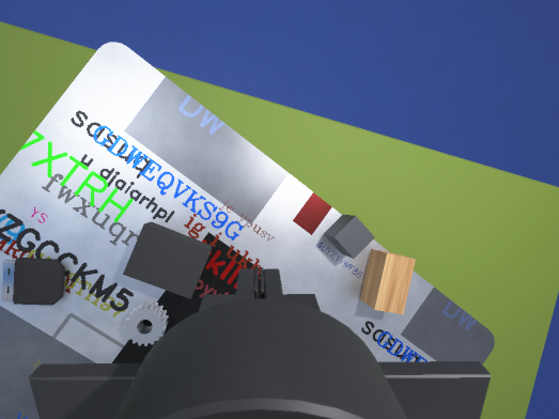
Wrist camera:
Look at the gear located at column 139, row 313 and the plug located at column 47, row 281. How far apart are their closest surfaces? About 5.7 cm.
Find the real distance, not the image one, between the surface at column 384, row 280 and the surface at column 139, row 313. About 21.3 cm.
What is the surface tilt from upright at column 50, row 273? About 87 degrees.
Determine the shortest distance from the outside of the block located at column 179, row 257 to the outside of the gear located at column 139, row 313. About 2.2 cm.
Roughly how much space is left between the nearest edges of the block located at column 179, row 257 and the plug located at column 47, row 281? About 5.4 cm.
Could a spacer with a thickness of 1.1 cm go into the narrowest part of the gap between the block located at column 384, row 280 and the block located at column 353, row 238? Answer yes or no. Yes.
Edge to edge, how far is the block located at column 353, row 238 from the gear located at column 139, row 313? About 16.0 cm.
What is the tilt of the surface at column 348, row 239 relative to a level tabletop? About 0 degrees.
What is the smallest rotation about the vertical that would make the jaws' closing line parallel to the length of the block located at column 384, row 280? About 78 degrees.
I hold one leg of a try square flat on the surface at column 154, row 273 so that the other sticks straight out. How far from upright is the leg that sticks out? About 0 degrees.
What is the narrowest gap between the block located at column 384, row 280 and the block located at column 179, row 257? About 15.1 cm.
